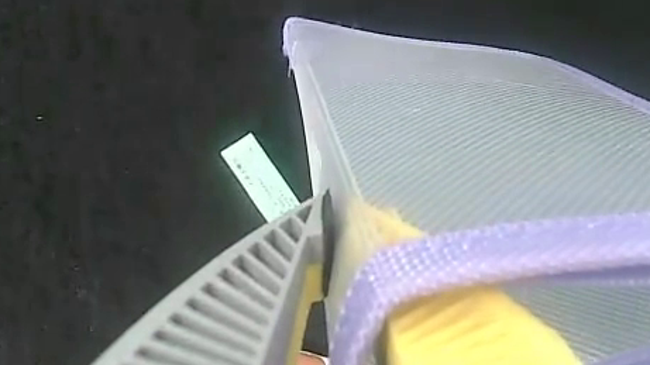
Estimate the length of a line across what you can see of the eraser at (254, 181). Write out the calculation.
Physical span ≈ 1.8 cm
Edges: (243, 189), (275, 167)
Span in pixels = √((275 − 243)² + (189 − 167)²) = 39 px
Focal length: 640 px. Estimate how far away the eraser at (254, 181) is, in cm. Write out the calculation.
Depth = focal length × physical span / span in pixels = 640 × 1.8 / 39 = 29.5 cm
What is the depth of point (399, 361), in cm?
8.9
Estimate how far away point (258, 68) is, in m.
0.30
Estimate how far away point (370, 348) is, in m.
0.10
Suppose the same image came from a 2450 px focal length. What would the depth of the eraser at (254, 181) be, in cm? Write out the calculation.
Depth = focal length × physical span / span in pixels = 2450 × 1.8 / 39 = 113.1 cm
